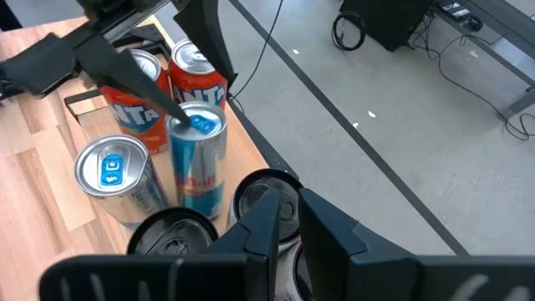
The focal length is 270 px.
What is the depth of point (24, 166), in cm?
45.7
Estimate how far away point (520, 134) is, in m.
2.033
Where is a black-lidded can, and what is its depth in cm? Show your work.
Location: (177, 232)
Edge pixels: (135, 231), (216, 231)
Size in the image = 216 - 135 = 81 px
Actual size ≈ 4.8 cm
Depth = focal length · actual size / size in the image = 270 · 4.8 / 81 = 16.0 cm
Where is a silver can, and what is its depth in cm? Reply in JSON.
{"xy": [115, 176], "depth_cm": 19.7}
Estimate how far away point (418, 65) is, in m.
2.214
